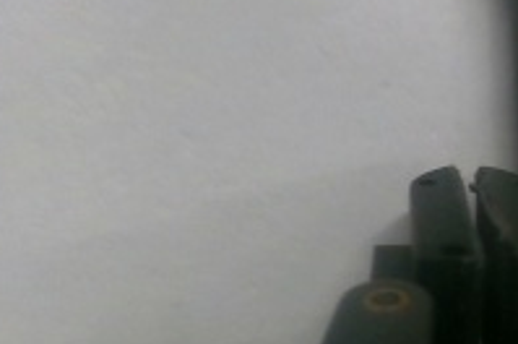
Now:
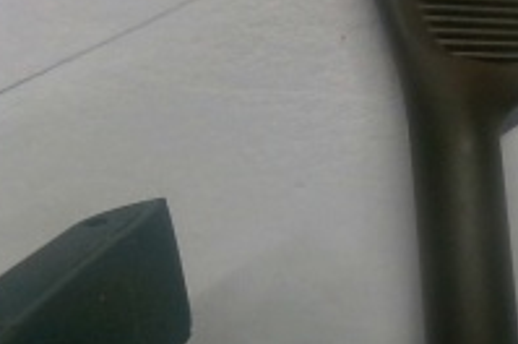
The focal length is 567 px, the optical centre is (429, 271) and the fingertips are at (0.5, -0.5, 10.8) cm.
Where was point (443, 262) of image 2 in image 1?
out of view
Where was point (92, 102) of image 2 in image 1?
out of view
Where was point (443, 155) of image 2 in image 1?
out of view
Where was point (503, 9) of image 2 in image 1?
out of view
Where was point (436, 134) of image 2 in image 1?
out of view
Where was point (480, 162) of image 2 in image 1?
out of view
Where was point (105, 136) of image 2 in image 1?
[166, 22]
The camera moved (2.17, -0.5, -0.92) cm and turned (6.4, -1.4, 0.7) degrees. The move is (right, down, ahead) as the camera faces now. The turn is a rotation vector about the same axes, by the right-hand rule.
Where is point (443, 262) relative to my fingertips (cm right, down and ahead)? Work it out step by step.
Same point in image 1: out of view, so can't triangulate
Depth ≈ 9.2 cm
Right of the camera = (x − centre x) × depth ÷ focal length = (443 − 429) × 9.2 ÷ 567 = 0.2 cm
Down from the camera = (y − centre y) × depth ÷ focal length = (262 − 271) × 9.2 ÷ 567 = -0.1 cm
From the fingertips = (right, down, depth) − fingertips = (0.2, -0.1, 9.2) − (0.5, -0.5, 10.8) = (-0.3, 0.4, -1.6) cm
Would the fingertips close on that exact spot? yes
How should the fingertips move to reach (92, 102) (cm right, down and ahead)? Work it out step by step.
Same point in image 1: out of view, so can't triangulate
Depth ≈ 11.8 cm
Right of the camera = (x − centre x) × depth ÷ focal length = (92 − 429) × 11.8 ÷ 567 = -7.0 cm
Down from the camera = (y − centre y) × depth ÷ focal length = (102 − 271) × 11.8 ÷ 567 = -3.5 cm
From the fingertips = (right, down, depth) − fingertips = (-7.0, -3.5, 11.8) − (0.5, -0.5, 10.8) = (-7.5, -3.0, 1.0) cm
Would the fingertips close on that exact spot? no
